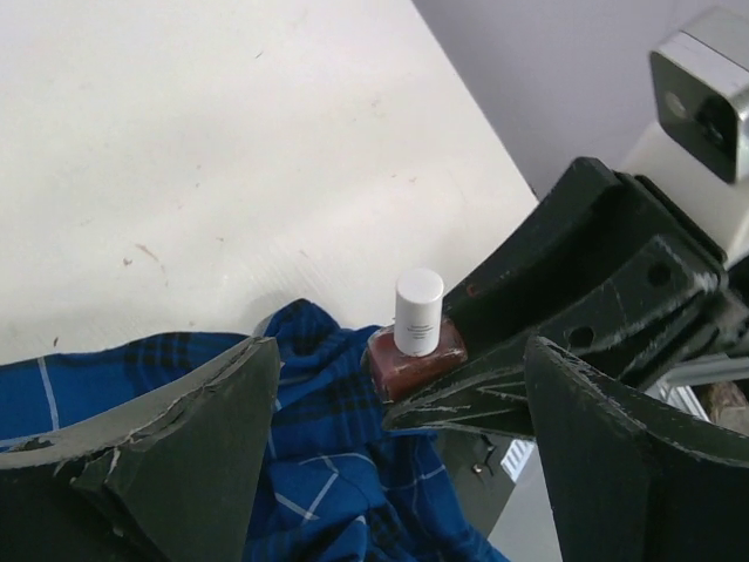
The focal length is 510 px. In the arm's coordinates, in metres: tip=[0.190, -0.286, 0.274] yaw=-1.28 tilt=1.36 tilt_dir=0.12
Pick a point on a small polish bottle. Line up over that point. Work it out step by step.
Small polish bottle: at (417, 350)
Going straight down, the gripper lands at: (155, 435)
Error right in the image ≈ 0.025 m
Error up in the image ≈ 0.009 m
Image right, in the arm's axes = (cos(yaw), sin(yaw)) = (cos(-1.28), sin(-1.28)) = (0.287, -0.958)
Image up, in the arm's axes = (-sin(yaw), cos(yaw)) = (0.958, 0.287)
Move = error right × image right + error up × image up = 0.025 × (0.287, -0.958) + 0.009 × (0.958, 0.287) = (0.016, -0.021) m
Target = tip + move = (0.190, -0.286) + (0.016, -0.021) = (0.206, -0.307) m
Distance to move = √(0.016² + (-0.021)²) = 0.026 m
Already lined up (within 0.02 m)? 0.026 ≥ 0.02, so no
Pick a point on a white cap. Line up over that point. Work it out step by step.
White cap: at (421, 283)
Going straight down, the gripper lands at: (155, 435)
Error right in the image ≈ 0.009 m
Error up in the image ≈ 0.024 m
Image right, in the arm's axes = (cos(yaw), sin(yaw)) = (cos(-1.28), sin(-1.28)) = (0.287, -0.958)
Image up, in the arm's axes = (-sin(yaw), cos(yaw)) = (0.958, 0.287)
Move = error right × image right + error up × image up = 0.009 × (0.287, -0.958) + 0.024 × (0.958, 0.287) = (0.026, -0.002) m
Target = tip + move = (0.190, -0.286) + (0.026, -0.002) = (0.216, -0.288) m
Distance to move = √(0.026² + (-0.002)²) = 0.026 m
Already lined up (within 0.02 m)? 0.026 ≥ 0.02, so no
